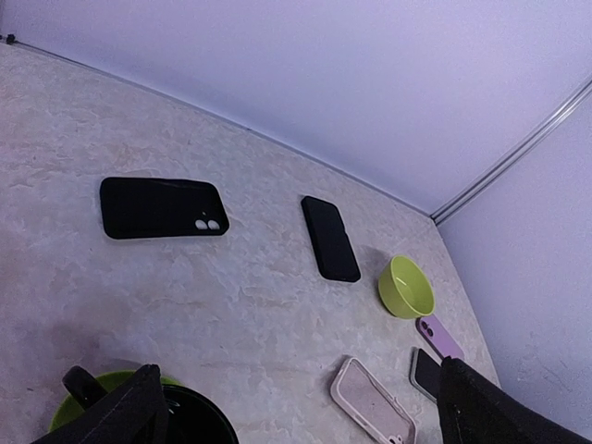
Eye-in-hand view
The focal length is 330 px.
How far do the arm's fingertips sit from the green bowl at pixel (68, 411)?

20.0 centimeters

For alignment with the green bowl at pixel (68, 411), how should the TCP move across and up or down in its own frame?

16.6 centimeters to the left and 10.9 centimeters down

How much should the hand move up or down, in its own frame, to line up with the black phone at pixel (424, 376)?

32.2 centimeters down

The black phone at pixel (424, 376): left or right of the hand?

right

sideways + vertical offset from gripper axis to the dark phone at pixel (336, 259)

5.9 centimeters to the right and 17.5 centimeters down

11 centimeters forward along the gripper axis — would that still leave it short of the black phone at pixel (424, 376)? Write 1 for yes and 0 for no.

1

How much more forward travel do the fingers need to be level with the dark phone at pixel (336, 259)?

34.7 centimeters

